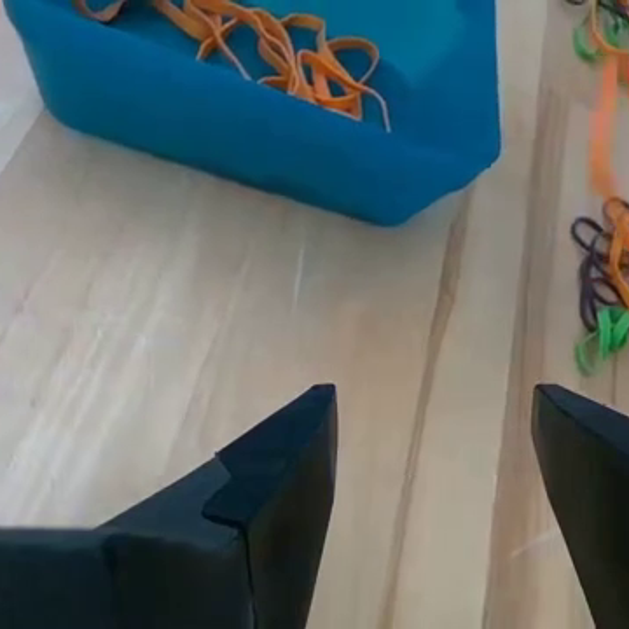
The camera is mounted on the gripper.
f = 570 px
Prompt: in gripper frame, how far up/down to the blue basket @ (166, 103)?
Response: up 2.3 in

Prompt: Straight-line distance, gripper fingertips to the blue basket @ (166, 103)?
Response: 6.4 in

